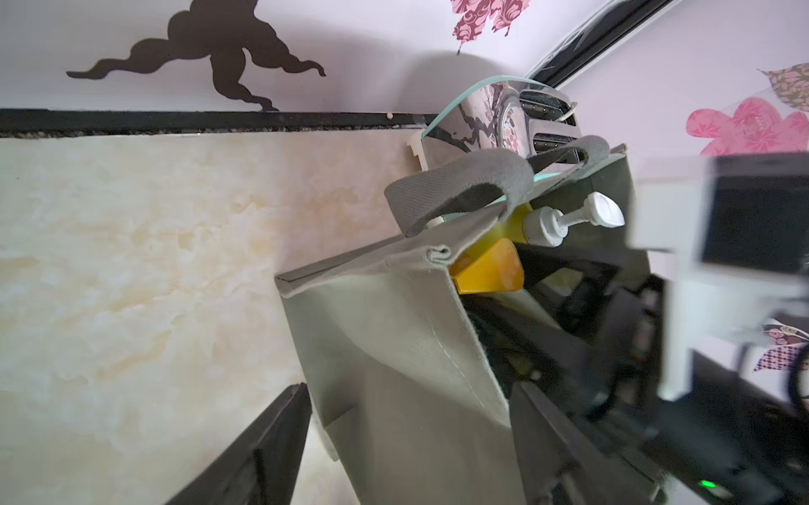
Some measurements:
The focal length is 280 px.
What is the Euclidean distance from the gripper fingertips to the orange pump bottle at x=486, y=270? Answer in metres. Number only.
0.099

